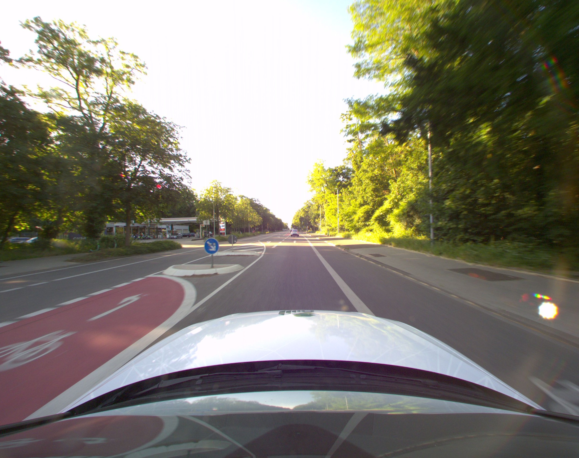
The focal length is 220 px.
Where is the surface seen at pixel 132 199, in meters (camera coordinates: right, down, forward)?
(-11.01, -1.91, 14.83)

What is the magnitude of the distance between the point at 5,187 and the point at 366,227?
2987 centimetres

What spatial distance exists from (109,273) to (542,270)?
14.5 m

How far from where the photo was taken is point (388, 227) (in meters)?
21.1

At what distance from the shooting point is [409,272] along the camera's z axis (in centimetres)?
722

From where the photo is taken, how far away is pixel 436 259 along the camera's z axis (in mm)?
9139

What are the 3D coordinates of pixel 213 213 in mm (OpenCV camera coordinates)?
(-13298, -2328, 35849)

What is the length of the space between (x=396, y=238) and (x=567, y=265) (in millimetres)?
9182

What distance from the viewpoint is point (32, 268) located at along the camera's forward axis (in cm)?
1124

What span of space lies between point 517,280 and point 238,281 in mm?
7337

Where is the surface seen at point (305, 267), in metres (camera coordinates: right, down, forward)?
(0.48, 1.59, 8.80)

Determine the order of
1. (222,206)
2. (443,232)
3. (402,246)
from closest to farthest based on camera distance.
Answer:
(443,232), (402,246), (222,206)

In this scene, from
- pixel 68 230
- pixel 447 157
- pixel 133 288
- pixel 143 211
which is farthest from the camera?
pixel 68 230

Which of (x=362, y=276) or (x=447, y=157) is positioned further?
(x=362, y=276)

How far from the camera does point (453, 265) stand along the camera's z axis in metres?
7.82

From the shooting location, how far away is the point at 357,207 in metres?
29.7

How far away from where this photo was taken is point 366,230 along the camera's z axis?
2666 cm

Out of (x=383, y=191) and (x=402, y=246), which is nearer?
(x=402, y=246)

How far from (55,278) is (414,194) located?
17.7 metres

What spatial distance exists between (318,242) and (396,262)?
1619 cm

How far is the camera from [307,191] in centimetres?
7217

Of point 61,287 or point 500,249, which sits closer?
point 61,287

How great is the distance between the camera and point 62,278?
7848mm
